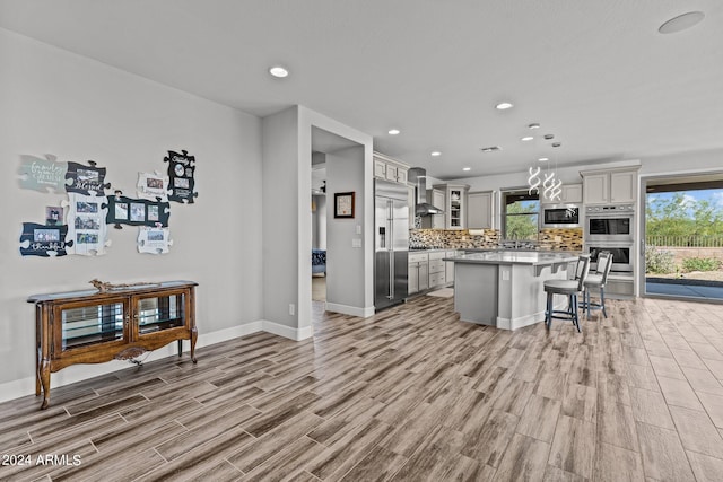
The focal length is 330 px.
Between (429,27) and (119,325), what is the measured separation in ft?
11.1

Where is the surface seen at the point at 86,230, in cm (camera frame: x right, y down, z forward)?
(-237, -9, 287)

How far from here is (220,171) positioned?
3.86m

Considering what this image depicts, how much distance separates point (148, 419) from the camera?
2.25m

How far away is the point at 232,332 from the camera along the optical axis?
3943 millimetres

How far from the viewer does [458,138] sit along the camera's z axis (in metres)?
5.27

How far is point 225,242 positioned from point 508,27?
3.43 metres

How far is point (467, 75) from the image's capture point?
10.4 feet

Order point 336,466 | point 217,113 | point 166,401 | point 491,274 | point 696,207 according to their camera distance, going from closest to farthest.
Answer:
point 336,466 → point 166,401 → point 217,113 → point 491,274 → point 696,207

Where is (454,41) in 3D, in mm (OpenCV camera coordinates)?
(731, -1568, 2615)

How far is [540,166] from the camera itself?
7.38 meters

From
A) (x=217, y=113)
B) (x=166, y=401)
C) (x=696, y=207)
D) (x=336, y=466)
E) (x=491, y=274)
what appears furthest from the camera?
(x=696, y=207)

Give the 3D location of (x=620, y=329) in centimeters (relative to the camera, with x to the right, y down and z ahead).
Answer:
(344, 117, 442)

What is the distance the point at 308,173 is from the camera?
3.99 meters

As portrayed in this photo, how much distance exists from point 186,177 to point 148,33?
1390mm

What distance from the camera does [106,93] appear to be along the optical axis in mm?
2992

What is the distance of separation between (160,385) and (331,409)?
1500 mm

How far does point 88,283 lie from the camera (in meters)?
2.88

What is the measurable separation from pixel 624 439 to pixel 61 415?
3.66 meters

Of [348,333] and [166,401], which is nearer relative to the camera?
[166,401]

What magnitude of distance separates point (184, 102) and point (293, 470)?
3.55 meters

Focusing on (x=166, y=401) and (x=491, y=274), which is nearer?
(x=166, y=401)

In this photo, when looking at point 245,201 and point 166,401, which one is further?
point 245,201
